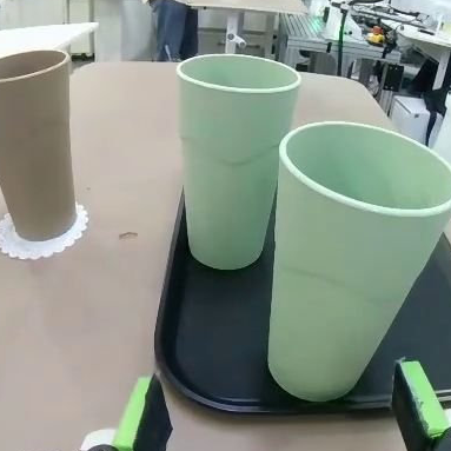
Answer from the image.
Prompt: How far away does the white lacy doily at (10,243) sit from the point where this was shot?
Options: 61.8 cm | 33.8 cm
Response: 33.8 cm

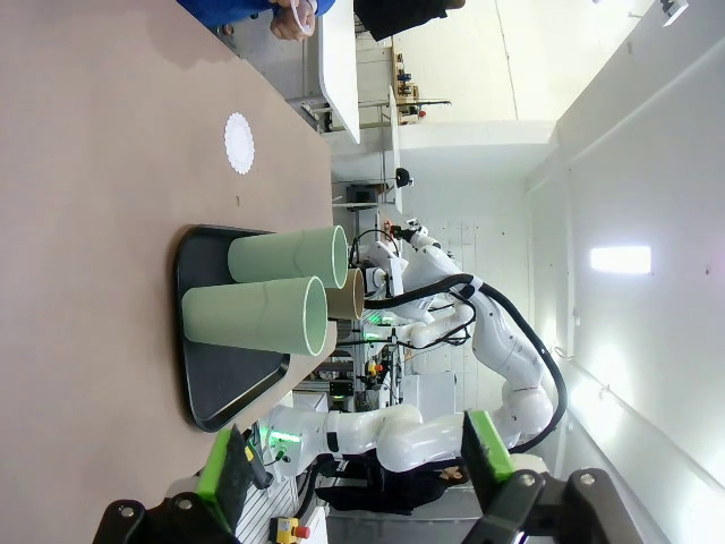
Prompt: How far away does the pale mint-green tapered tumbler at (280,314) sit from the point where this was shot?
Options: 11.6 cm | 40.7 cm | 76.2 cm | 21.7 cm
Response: 40.7 cm

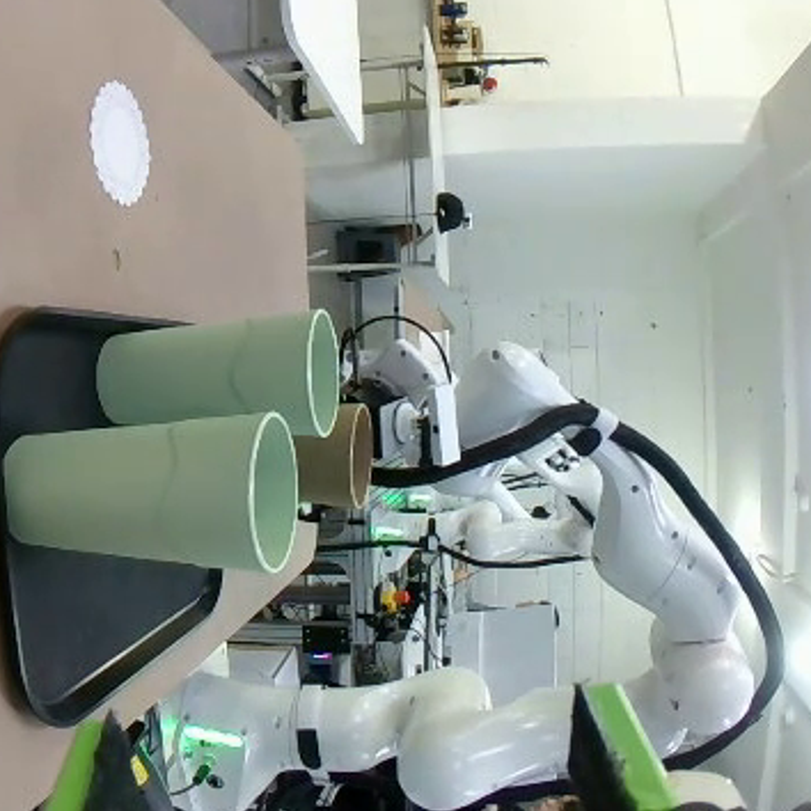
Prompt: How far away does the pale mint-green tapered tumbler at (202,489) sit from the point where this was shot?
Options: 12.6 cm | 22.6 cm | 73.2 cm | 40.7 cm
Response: 40.7 cm

